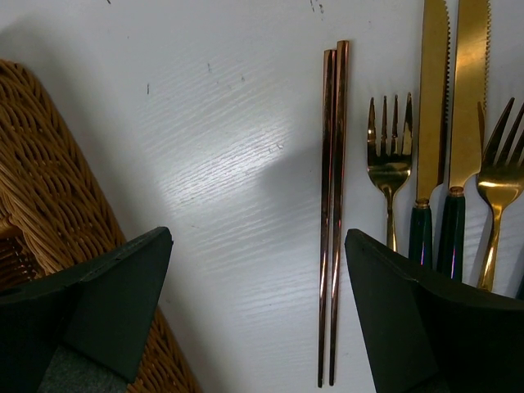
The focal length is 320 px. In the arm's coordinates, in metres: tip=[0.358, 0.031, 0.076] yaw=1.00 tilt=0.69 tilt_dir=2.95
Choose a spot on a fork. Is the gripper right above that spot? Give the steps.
Fork: at (389, 164)
Spot straight below the gripper: (288, 201)
Offset right in the picture ≈ 0.059 m
Offset up in the picture ≈ 0.027 m
Picture right, in the arm's axes = (cos(yaw), sin(yaw)) = (cos(1.00), sin(1.00)) = (0.540, 0.841)
Picture up, in the arm's axes = (-sin(yaw), cos(yaw)) = (-0.841, 0.540)
Move = offset right · picture right + offset up · picture up = 0.059 · (0.540, 0.841) + 0.027 · (-0.841, 0.540) = (0.009, 0.064) m
New position = tip + move = (0.358, 0.031) + (0.009, 0.064) = (0.367, 0.095) m
Length of the move = √(0.009² + 0.064²) = 0.065 m
Lined up (within 0.02 m)? 0.065 ≥ 0.02, so no
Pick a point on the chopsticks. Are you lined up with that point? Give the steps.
Chopsticks: at (337, 196)
Spot straight below the gripper: (288, 201)
Offset right in the picture ≈ 0.031 m
Offset up in the picture ≈ 0.006 m
Picture right, in the arm's axes = (cos(yaw), sin(yaw)) = (cos(1.00), sin(1.00)) = (0.540, 0.841)
Picture up, in the arm's axes = (-sin(yaw), cos(yaw)) = (-0.841, 0.540)
Move = offset right · picture right + offset up · picture up = 0.031 · (0.540, 0.841) + 0.006 · (-0.841, 0.540) = (0.012, 0.029) m
New position = tip + move = (0.358, 0.031) + (0.012, 0.029) = (0.370, 0.060) m
Length of the move = √(0.012² + 0.029²) = 0.031 m
Lined up (within 0.02 m)? 0.031 ≥ 0.02, so no
